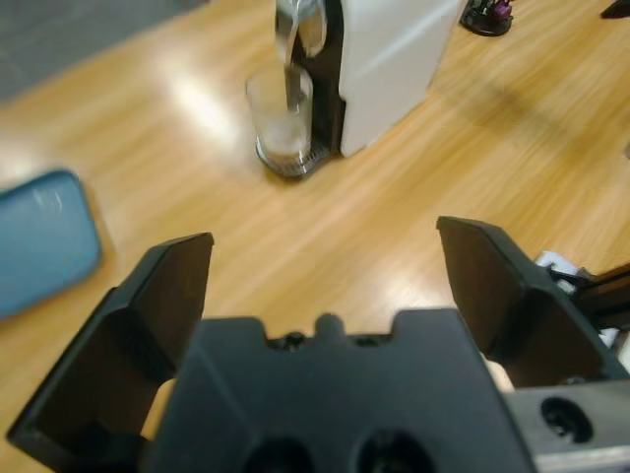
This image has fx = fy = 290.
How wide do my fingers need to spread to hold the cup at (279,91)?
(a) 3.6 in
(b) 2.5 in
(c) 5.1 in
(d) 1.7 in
b
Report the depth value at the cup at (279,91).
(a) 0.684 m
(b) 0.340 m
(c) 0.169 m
b
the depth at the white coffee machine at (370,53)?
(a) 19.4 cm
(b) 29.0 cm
b
